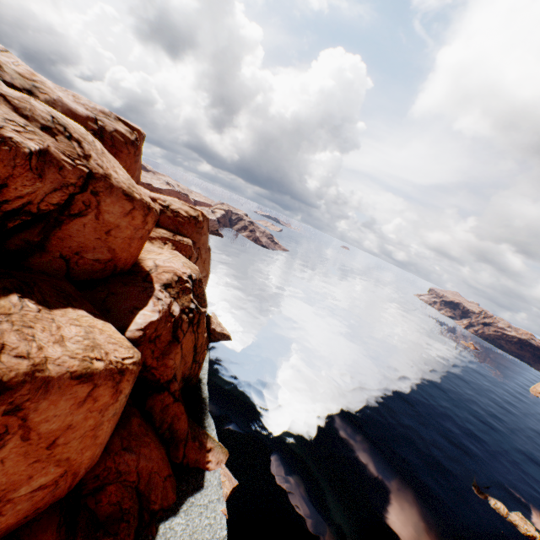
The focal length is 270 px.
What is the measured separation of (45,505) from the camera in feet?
53.3

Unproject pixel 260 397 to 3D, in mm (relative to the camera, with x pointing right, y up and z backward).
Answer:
(-1446, -19056, -40250)

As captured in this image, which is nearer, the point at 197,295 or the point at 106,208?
the point at 106,208

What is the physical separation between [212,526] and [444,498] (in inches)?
1306

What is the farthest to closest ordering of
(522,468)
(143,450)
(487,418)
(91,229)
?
(487,418), (522,468), (91,229), (143,450)

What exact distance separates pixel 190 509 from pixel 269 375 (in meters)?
24.2

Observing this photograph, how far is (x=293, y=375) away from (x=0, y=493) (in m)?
40.1

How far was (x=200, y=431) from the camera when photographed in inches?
1140

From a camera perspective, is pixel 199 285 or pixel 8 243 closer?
pixel 8 243

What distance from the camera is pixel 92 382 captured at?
1611 centimetres

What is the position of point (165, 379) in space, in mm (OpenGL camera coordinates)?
(-9811, -10288, -25422)

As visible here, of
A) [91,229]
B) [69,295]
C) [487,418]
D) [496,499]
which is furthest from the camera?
[487,418]

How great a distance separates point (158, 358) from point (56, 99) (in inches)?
956

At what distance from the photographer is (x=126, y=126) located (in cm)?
3055

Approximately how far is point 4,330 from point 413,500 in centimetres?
4620

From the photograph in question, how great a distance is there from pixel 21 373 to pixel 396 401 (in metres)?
60.6

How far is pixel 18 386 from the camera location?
12867mm

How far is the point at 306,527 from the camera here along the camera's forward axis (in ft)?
86.6

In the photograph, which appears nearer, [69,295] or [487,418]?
[69,295]

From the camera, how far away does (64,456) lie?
51.6 feet

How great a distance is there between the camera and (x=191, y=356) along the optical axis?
31891 millimetres

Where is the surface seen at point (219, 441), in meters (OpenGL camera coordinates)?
(-5.77, -19.74, -31.05)

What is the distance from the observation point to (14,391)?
1277 centimetres
